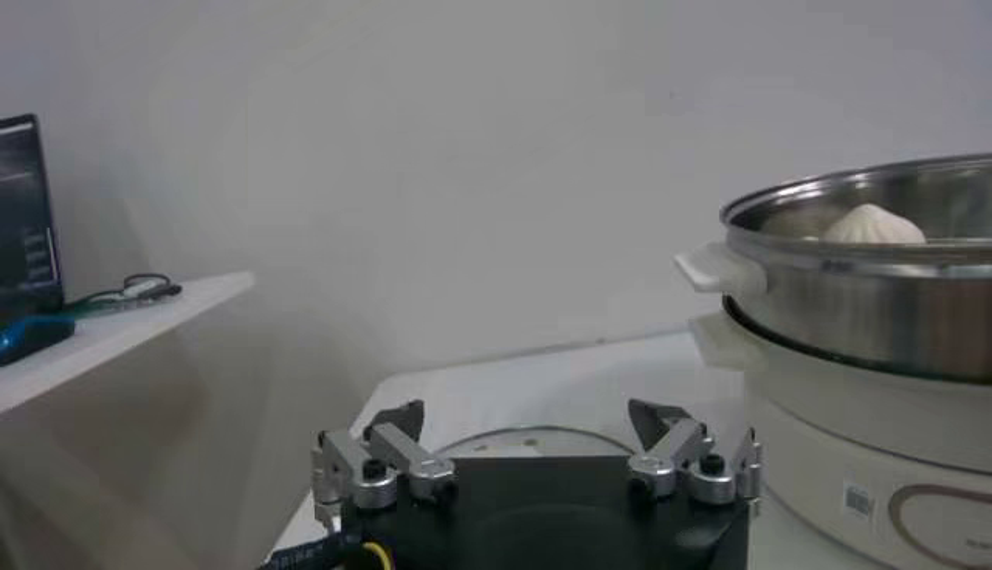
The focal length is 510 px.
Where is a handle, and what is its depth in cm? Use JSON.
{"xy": [718, 270], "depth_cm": 35.3}
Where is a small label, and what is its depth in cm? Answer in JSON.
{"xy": [859, 499], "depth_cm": 31.2}
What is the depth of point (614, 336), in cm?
74.0
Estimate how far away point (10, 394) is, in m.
0.360
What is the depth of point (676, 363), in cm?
64.2
